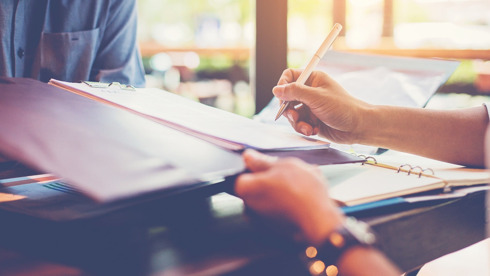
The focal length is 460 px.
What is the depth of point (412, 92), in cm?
81.0
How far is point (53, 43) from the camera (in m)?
0.870
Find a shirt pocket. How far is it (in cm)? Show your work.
Pixel: (67, 55)
Edges: (37, 68), (98, 42)
Apparent span = √((98 − 37)² + (68 − 42)²) = 66 px
Real span ≈ 12.6 cm
Distance = focal length × real span ÷ apparent span = 460 × 12.6 ÷ 66 = 87.8 cm
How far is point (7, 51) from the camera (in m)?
0.826
